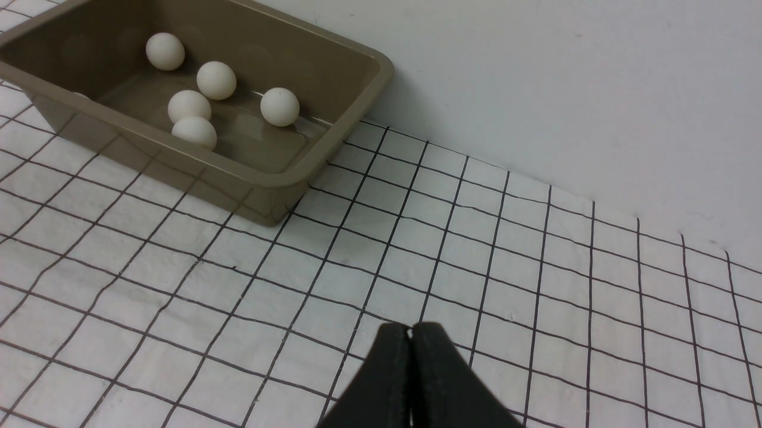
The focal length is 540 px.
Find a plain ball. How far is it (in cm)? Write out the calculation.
Location: (165, 51)
Endpoints: (165, 32), (165, 70)
Span in pixels = 70 - 32 = 38 px
Physical span: about 3.8 cm
Distance from the camera = focal length * physical span / span in pixels = 540 * 3.8 / 38 = 54.0 cm
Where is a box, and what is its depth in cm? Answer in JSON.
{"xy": [72, 52], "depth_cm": 50.9}
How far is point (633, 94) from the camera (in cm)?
49.3
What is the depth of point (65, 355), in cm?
37.4
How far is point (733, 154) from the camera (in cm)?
50.0
